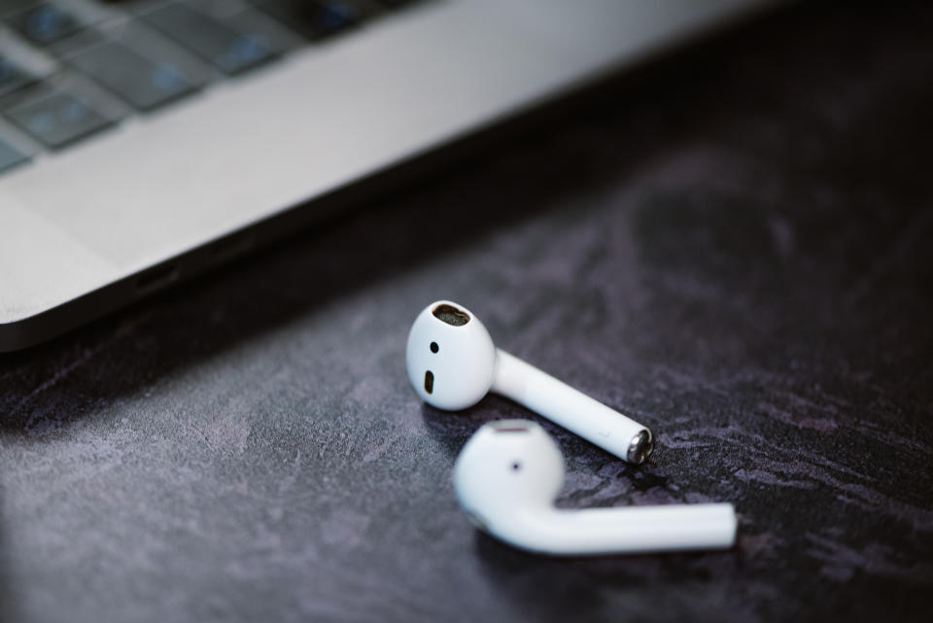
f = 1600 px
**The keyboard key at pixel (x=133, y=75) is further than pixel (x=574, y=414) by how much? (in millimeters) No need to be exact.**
Something like 50 millimeters.

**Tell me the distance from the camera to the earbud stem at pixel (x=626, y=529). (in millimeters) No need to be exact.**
It's 218 millimeters away.

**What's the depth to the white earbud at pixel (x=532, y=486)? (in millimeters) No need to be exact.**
The white earbud at pixel (x=532, y=486) sits about 217 millimeters away.

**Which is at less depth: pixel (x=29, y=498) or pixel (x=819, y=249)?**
I'd say pixel (x=29, y=498).

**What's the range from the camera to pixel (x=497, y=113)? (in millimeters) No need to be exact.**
It's 293 millimeters away.

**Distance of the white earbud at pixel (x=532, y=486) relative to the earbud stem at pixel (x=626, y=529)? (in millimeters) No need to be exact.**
14 millimeters or so.

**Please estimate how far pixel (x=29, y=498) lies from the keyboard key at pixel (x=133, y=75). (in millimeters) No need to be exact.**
Approximately 91 millimeters.

